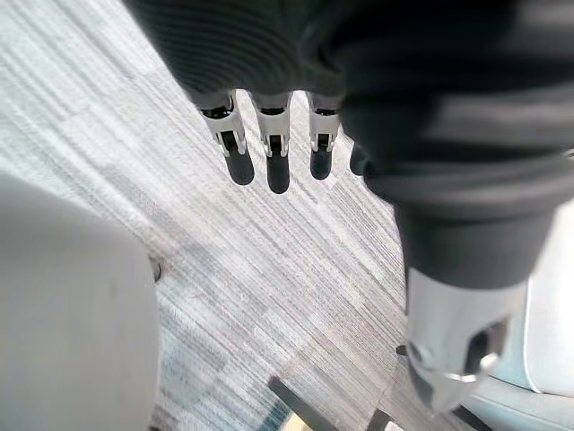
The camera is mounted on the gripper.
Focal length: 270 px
- closer to viewer the spot at (486, 193) vs the spot at (105, 118): the spot at (486, 193)
- Euclidean distance the spot at (131, 186) to the spot at (105, 118): 13.3 cm
- sensor-to-spot at (247, 200) distance: 60.6 cm
- the spot at (402, 189)–the spot at (247, 200) distance: 56.6 cm
- foreground pick, the spot at (402, 189) vs the spot at (131, 186): the spot at (402, 189)
- d(the spot at (39, 26), the spot at (139, 188)): 33.0 cm
- the spot at (139, 188) depth value: 51.2 cm
